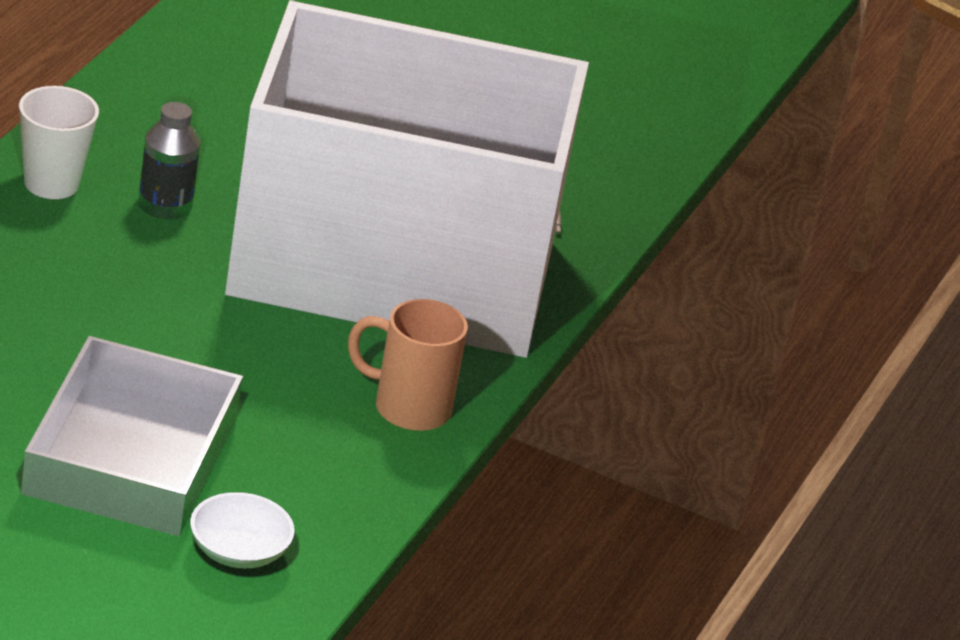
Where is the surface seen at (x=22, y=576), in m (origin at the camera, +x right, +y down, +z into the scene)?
(-0.400, 0.224, 3.279)

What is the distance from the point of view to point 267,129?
11.609 feet

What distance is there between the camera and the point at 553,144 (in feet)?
12.23

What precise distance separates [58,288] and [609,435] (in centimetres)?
131.4

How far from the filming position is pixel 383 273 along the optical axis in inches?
142.29

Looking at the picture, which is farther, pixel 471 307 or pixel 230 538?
pixel 471 307

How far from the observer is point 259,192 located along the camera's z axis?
3581mm

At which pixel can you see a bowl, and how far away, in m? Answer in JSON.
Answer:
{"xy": [241, 529], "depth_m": 3.368}

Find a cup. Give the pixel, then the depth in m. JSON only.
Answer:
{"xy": [56, 139], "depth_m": 3.687}

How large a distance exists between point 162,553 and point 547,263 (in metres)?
0.59

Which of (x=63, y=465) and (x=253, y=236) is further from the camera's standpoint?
(x=253, y=236)

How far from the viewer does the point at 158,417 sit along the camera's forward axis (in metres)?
3.48

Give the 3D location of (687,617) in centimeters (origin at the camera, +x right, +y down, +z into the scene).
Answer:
(25.6, 36.7, 462.6)

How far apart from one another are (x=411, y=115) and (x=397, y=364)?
34.2 cm

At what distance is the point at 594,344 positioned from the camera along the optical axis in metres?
4.73

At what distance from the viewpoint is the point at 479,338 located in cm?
364.2

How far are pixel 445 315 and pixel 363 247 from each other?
12.4cm

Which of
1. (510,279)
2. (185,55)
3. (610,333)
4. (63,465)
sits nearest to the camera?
(63,465)

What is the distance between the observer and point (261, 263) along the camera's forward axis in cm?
362.8
